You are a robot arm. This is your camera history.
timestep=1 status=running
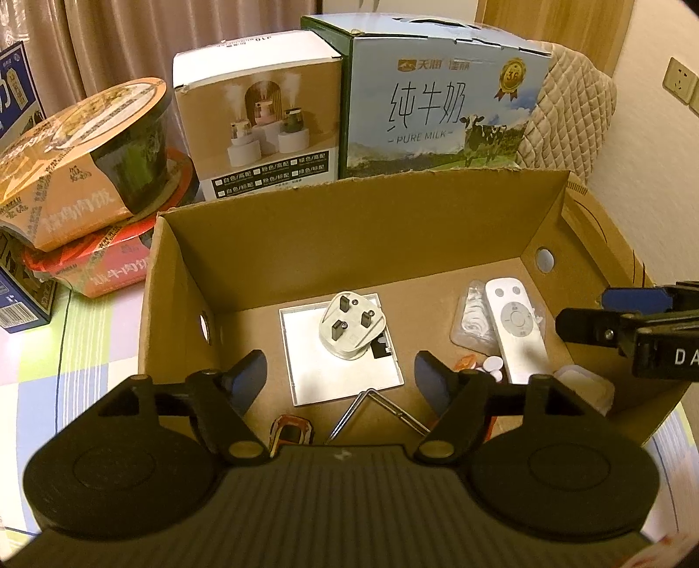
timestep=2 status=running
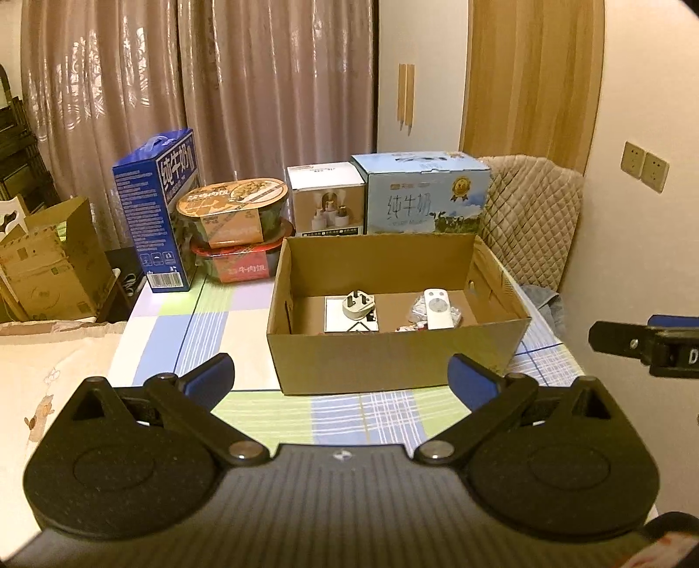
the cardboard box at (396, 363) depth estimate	39.1 centimeters
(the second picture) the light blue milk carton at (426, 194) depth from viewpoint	60.0 centimeters
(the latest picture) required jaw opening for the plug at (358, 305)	5.3 centimeters
